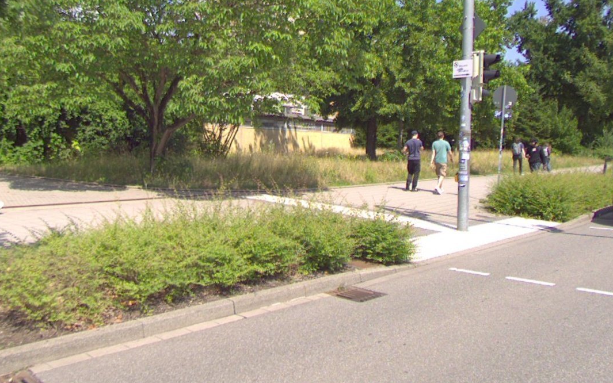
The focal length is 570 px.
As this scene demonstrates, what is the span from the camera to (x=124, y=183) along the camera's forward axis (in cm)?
1478

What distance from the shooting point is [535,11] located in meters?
63.1

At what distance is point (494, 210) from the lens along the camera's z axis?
45.2ft

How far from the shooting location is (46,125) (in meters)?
21.0

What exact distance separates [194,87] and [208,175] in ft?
16.4

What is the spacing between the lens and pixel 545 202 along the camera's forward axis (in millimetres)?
13197

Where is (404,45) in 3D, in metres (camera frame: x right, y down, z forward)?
(4.42, -6.44, 26.53)

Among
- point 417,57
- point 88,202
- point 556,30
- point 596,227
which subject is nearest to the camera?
point 88,202

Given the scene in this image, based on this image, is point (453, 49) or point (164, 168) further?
point (453, 49)

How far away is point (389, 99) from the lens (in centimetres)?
2651

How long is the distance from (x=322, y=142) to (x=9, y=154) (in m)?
27.0

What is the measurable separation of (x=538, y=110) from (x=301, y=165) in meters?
41.8

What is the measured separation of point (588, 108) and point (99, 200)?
63.1 meters

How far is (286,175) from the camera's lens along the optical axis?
17.1 metres

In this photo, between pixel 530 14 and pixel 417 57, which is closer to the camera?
pixel 417 57

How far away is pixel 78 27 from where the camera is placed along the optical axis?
12156 mm

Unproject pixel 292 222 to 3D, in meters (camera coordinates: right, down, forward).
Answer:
(-0.19, 0.37, 7.20)

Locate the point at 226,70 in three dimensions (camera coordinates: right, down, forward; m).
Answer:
(-1.65, -2.39, 11.50)

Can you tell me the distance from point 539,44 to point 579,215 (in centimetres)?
5178

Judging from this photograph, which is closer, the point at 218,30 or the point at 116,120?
the point at 218,30

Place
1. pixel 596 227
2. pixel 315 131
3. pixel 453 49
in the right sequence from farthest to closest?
pixel 315 131
pixel 453 49
pixel 596 227

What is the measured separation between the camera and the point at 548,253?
8.95 m

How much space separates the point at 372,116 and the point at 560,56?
143 ft
